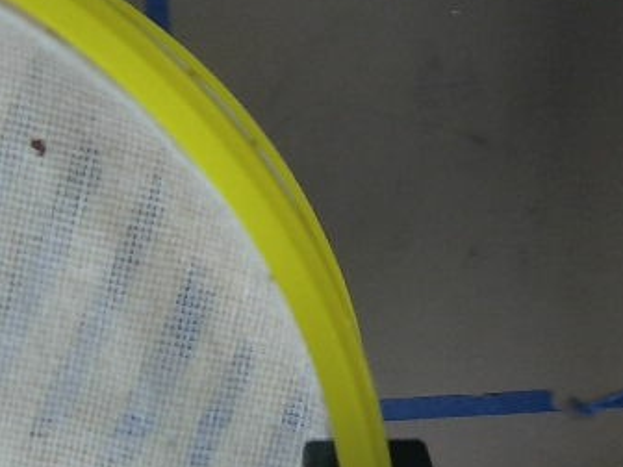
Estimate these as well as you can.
The camera's distance to the point at (x=152, y=162) comes out to 0.195 m.
The camera's distance to the point at (x=405, y=290) comes out to 0.369 m.
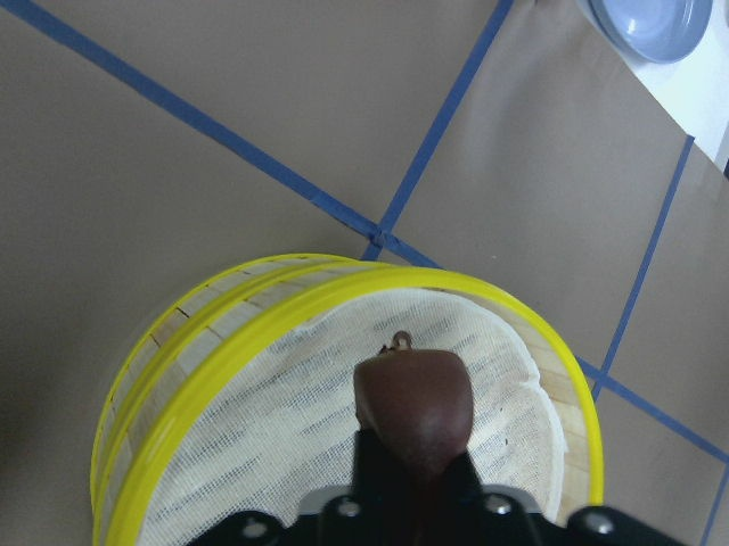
The camera's distance to the point at (x=458, y=237) comes out to 0.360 m.
The camera's distance to the point at (x=703, y=274) comes out to 0.498 m.
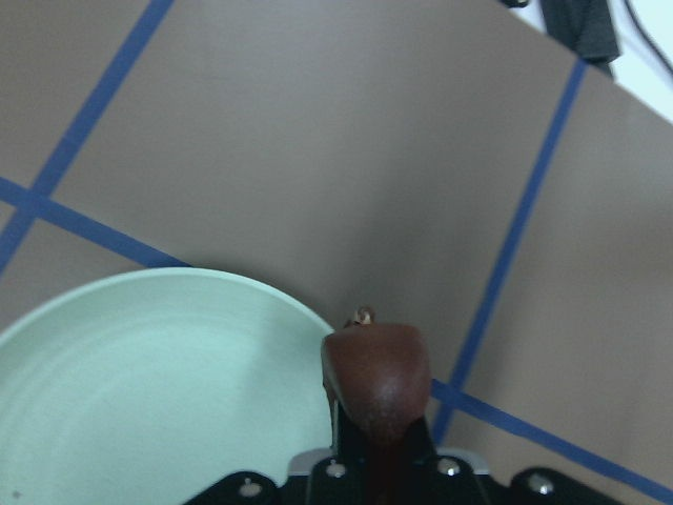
The camera's distance to the point at (x=188, y=219) comes out to 0.246 m.
The camera's distance to the point at (x=321, y=84) comes out to 0.274 m.
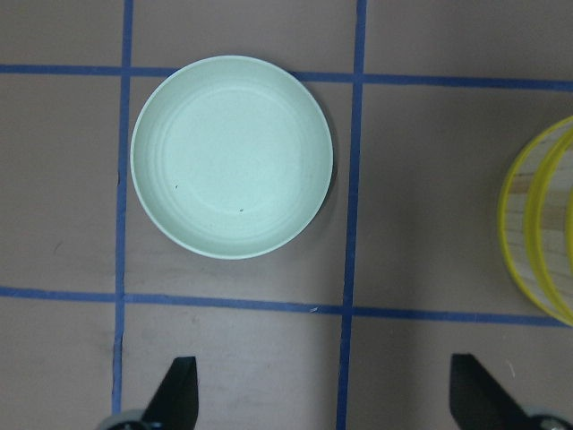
The camera's distance to the point at (x=68, y=200) comes out to 0.440 m.
The camera's distance to the point at (x=422, y=283) comes out to 0.424 m.
